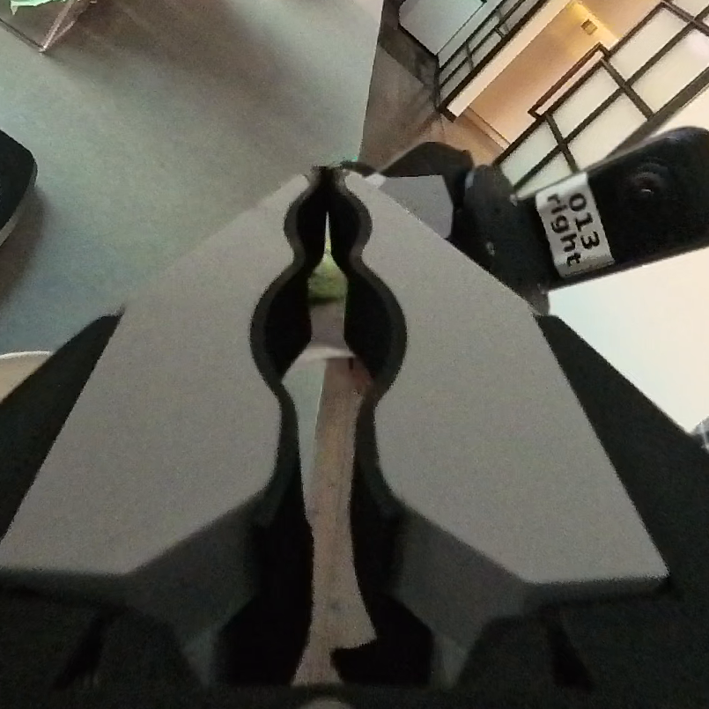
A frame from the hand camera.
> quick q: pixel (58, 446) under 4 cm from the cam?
Nope
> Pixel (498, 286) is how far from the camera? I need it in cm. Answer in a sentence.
I'd say 10.1 cm.
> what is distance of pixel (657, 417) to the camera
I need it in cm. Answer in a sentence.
The depth is 8.3 cm.
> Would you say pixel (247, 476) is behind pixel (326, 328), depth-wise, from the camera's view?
Nope
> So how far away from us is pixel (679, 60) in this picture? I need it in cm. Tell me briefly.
Estimated at 311.1 cm.
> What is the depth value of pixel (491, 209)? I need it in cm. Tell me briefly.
About 29.0 cm.
